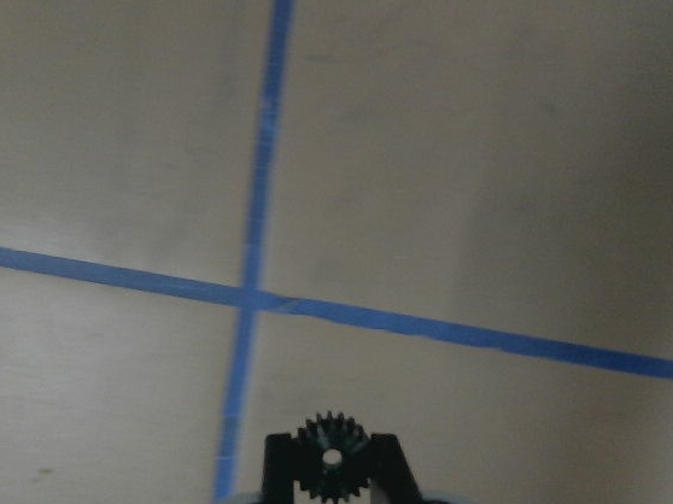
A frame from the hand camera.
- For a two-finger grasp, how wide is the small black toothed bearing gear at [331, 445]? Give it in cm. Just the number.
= 1.9
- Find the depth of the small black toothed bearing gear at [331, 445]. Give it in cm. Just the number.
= 14.8
